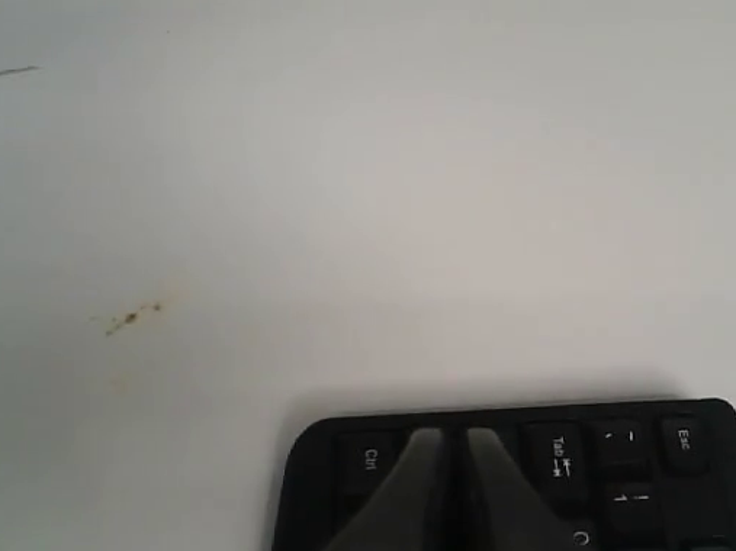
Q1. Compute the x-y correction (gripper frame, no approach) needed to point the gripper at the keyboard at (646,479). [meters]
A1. 0.058 m to the right, 0.044 m down.

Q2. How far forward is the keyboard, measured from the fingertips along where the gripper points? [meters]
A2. ~0.079 m.

